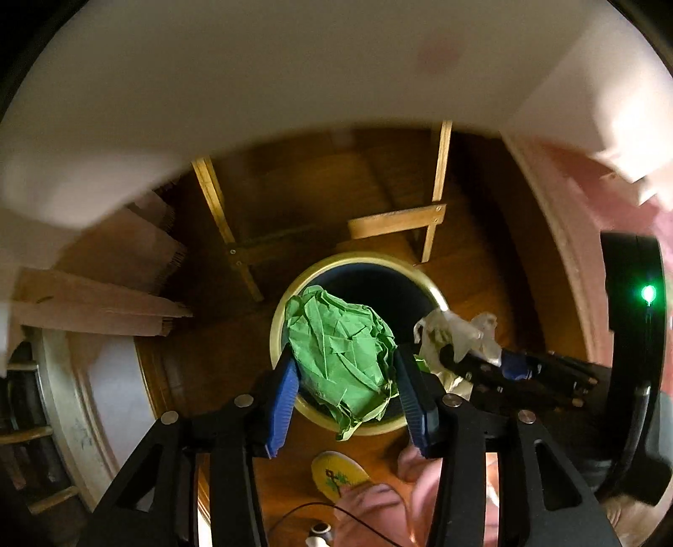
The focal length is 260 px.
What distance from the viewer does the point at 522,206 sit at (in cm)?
43.6

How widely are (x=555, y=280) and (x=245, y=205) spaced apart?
732 mm

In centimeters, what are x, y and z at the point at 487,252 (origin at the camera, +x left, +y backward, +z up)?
(-37.3, -60.5, 9.0)

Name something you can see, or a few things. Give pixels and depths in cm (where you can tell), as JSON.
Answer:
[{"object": "crumpled green paper", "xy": [343, 358], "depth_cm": 10.2}, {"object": "pale tablecloth", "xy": [295, 84]}]

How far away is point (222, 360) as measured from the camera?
510 millimetres

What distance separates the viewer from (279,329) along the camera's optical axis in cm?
30.2

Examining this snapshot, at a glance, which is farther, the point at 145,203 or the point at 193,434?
the point at 145,203

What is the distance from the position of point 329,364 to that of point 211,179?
1.205ft

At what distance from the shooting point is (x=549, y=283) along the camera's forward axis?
0.412m

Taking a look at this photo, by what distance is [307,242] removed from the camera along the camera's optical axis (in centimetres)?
44.9

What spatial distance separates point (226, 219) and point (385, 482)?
2.105 ft

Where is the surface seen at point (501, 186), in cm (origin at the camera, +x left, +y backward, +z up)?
(-36.5, -49.3, 23.4)

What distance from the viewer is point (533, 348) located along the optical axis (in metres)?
0.534

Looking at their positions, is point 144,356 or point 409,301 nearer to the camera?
point 409,301

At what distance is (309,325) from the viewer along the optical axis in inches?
4.31

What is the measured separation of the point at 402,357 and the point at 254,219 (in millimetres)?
590

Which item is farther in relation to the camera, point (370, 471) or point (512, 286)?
point (512, 286)

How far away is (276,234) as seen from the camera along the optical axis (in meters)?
0.422
